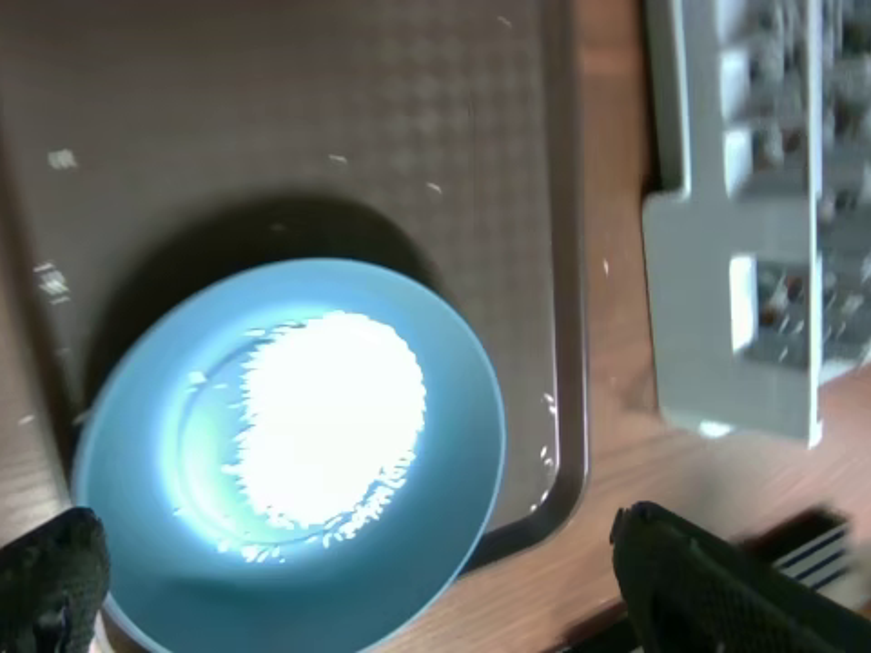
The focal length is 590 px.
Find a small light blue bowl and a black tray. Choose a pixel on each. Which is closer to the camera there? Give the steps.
Small light blue bowl: at (229, 583), depth ≈ 30.2 cm
Black tray: at (229, 135), depth ≈ 27.4 cm
Comparison: 27.4 < 30.2
Closer to the camera: black tray
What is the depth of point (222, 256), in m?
0.282
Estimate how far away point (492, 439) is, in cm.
30.9
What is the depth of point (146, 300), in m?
0.273
